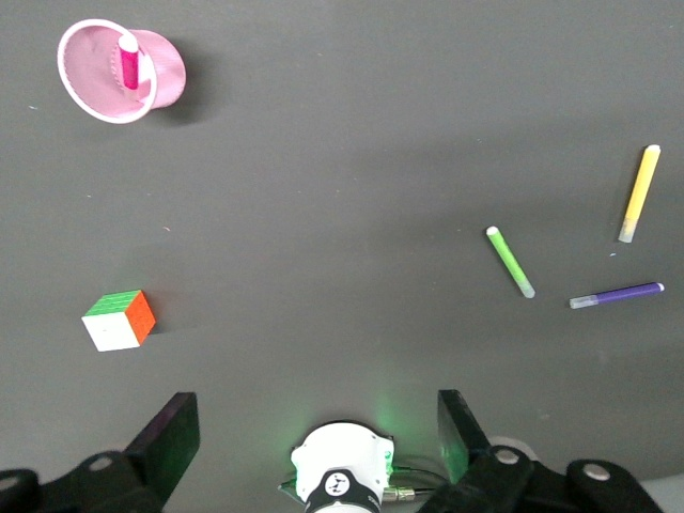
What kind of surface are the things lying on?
They are on a plain, dark grey surface with a few small specks on it.
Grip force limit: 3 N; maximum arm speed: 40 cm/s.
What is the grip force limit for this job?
3 N
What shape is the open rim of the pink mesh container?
Round
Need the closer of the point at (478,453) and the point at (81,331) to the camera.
The point at (478,453).
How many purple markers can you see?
One
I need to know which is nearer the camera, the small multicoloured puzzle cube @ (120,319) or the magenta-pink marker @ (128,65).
The magenta-pink marker.
